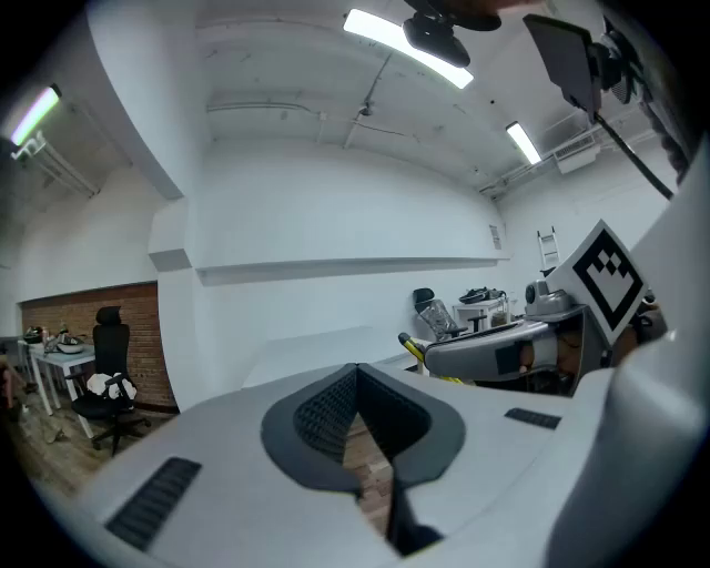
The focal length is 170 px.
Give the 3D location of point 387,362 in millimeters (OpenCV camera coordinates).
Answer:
(161, 396, 791)

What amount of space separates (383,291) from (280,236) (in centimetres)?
124.8

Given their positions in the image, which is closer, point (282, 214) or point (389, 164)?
point (282, 214)

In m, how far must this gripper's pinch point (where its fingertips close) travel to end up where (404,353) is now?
0.828

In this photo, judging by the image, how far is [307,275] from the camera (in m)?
1.649

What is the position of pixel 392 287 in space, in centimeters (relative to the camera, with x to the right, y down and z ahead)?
(43.7, 5.0, 198.3)

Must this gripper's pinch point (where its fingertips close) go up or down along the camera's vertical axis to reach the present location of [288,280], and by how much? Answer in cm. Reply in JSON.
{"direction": "up", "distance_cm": 8.9}

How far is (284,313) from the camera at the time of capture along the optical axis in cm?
152.4

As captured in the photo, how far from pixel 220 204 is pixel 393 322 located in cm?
224.2

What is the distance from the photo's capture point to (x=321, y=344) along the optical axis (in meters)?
1.199

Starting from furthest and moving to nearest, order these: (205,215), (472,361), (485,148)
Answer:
(485,148), (205,215), (472,361)

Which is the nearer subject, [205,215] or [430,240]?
[205,215]

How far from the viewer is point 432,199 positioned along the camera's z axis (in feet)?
7.592

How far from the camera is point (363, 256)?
68.45 inches

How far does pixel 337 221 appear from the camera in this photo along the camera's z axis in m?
1.691

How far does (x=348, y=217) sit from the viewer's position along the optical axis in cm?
174.2

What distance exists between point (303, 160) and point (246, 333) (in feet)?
6.436

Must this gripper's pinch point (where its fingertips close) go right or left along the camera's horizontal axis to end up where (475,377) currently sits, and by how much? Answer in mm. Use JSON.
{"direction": "right", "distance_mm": 82}

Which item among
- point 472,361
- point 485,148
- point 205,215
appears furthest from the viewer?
point 485,148

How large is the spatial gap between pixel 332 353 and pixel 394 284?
4.123ft

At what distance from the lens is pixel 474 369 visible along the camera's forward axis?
10.3 cm

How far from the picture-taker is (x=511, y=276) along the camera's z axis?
3361mm

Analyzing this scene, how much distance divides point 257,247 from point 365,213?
47.02 inches

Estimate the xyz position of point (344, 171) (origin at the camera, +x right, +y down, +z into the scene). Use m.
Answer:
(-0.137, -1.367, 1.812)

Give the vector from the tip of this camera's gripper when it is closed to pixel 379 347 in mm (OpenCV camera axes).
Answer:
(138, 334, 859)

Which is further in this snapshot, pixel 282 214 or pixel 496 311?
pixel 496 311

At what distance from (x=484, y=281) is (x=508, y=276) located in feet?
4.483
